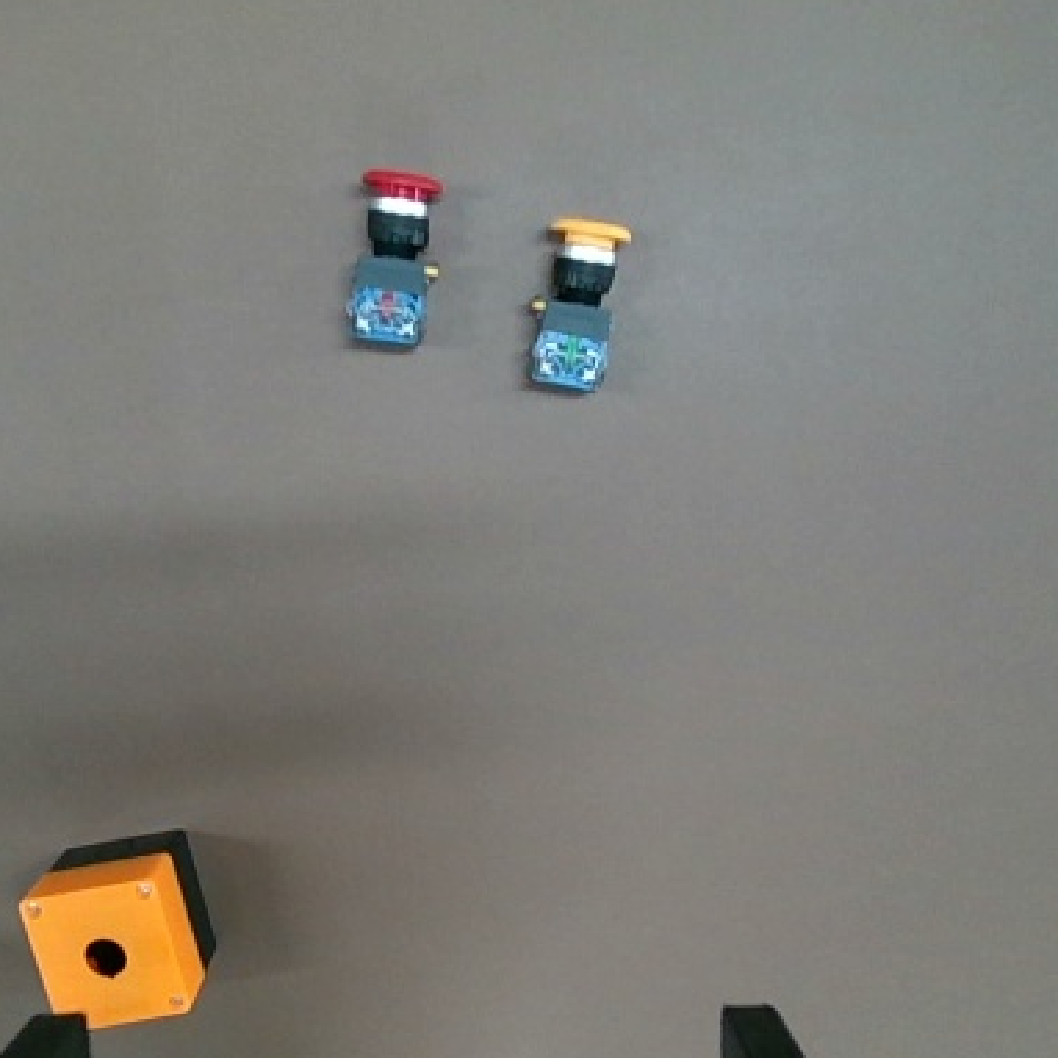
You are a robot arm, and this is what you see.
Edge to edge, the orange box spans 89 mm.
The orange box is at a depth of 540 mm.
